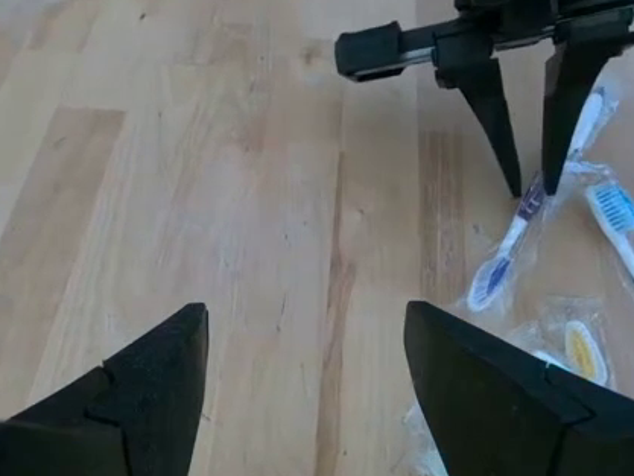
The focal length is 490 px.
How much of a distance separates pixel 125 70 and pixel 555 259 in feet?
0.952

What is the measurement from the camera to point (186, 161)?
0.956 feet

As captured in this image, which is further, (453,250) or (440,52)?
(453,250)

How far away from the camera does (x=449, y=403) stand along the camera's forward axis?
8.9 cm

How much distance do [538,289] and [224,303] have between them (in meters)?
0.161

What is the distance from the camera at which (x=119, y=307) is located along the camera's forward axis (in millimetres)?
246

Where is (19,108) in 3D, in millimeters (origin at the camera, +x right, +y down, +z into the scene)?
(-198, -86, 304)

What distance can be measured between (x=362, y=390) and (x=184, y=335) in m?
0.166

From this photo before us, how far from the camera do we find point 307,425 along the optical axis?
0.743 ft

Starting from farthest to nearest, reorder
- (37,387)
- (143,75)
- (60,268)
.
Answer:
(143,75), (60,268), (37,387)

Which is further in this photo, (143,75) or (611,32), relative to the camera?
(143,75)

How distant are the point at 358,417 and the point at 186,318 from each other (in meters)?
0.158

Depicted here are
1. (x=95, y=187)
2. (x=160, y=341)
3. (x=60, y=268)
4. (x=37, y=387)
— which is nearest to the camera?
(x=160, y=341)

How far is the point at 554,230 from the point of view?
283 mm

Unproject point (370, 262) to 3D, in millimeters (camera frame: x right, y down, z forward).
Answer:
(27, 13, 267)

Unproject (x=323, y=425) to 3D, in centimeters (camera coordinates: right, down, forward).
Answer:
(0.2, 8.5, 22.7)

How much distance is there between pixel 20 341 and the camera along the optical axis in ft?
0.767

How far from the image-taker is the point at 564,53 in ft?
0.760

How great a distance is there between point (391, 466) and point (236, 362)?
8.3 centimetres

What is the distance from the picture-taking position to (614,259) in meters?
0.277

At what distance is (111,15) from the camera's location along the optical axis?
0.349 metres

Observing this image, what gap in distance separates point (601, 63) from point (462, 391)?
207mm

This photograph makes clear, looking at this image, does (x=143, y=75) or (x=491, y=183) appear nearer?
(x=491, y=183)
